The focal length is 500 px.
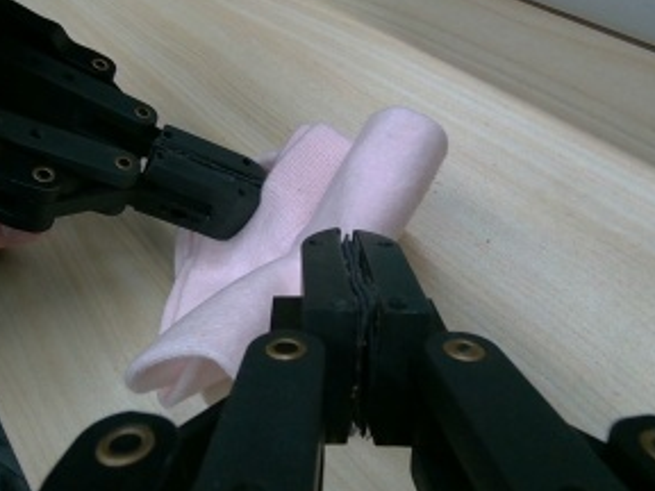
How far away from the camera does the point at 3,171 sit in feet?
0.38

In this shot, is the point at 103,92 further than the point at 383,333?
Yes

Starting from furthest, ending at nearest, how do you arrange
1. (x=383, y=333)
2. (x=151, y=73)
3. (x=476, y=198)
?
(x=151, y=73) → (x=476, y=198) → (x=383, y=333)

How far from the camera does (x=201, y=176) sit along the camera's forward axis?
14.6 centimetres

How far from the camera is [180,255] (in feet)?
0.57

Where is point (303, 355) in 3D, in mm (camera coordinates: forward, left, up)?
(66, 3, -15)

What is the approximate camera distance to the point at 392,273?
8.2cm

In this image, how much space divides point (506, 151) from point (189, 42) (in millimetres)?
163

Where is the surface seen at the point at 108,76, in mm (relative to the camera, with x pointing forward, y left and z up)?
(158, 72, 56)

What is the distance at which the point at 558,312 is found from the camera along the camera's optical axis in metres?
0.15

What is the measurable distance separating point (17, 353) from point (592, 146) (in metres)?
0.22

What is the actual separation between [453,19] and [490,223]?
0.320ft

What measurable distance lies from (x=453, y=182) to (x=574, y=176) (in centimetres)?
3.8

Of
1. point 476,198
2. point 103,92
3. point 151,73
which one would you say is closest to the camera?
point 103,92

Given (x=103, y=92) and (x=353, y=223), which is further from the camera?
(x=103, y=92)

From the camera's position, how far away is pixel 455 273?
16.1 centimetres

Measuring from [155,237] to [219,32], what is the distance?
114 mm

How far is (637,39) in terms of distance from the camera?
0.591ft

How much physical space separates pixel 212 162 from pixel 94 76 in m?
0.05

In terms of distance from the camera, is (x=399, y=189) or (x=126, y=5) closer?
(x=399, y=189)

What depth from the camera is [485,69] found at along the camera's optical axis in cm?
19.4

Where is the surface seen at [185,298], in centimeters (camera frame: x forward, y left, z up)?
(16.4, 4.8, -1.8)

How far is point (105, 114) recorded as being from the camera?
5.78 inches
